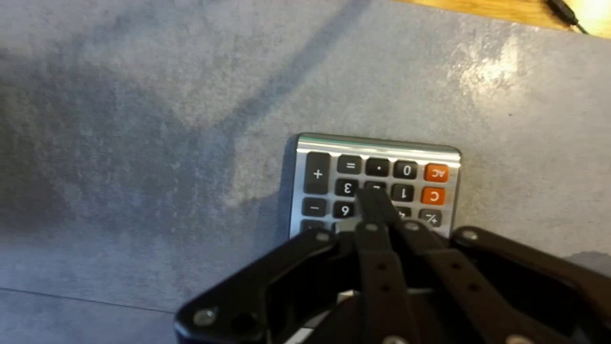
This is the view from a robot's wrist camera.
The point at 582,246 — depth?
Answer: 23.7 centimetres
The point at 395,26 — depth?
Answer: 21.0 centimetres
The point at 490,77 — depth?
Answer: 21.6 centimetres
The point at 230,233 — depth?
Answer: 23.3 centimetres
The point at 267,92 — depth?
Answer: 21.6 centimetres
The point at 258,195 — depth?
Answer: 22.8 centimetres
